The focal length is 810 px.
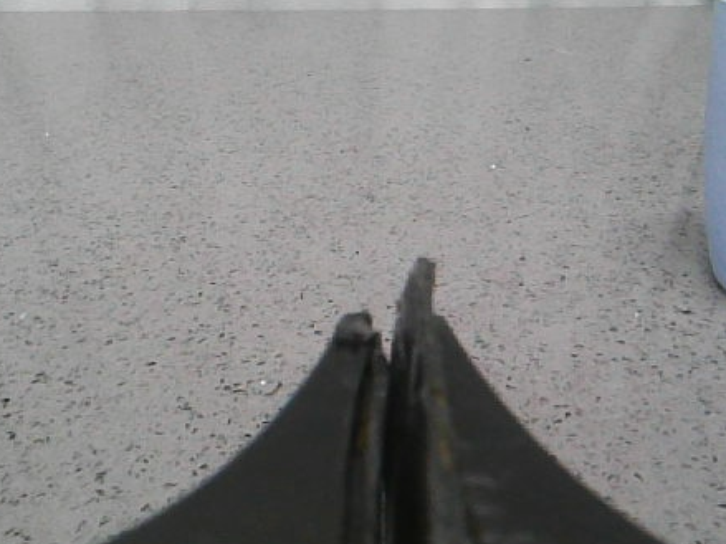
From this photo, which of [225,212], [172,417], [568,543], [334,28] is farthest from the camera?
[334,28]

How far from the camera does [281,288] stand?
30.9 cm

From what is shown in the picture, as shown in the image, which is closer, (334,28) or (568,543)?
(568,543)

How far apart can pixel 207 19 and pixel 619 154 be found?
45.0 centimetres

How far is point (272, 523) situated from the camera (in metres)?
0.068

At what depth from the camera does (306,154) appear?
0.428 metres

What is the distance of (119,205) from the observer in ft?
1.246

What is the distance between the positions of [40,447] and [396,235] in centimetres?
16.0

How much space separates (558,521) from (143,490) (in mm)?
173

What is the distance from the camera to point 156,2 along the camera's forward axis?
0.755 m

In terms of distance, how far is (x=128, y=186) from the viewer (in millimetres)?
401

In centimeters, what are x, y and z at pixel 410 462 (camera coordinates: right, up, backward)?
(0.6, -2.2, -9.5)

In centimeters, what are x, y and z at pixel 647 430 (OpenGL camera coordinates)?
(8.1, -4.5, -23.3)

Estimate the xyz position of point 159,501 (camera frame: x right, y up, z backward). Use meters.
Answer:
(-0.052, -0.058, -0.218)

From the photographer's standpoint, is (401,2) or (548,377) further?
(401,2)

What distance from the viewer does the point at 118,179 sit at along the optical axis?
40.8 centimetres

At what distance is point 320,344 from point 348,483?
0.201 meters

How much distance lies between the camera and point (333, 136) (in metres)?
0.452

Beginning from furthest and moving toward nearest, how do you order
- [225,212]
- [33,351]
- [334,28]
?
[334,28] → [225,212] → [33,351]

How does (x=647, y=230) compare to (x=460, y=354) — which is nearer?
(x=460, y=354)

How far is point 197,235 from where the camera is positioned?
35.0 centimetres
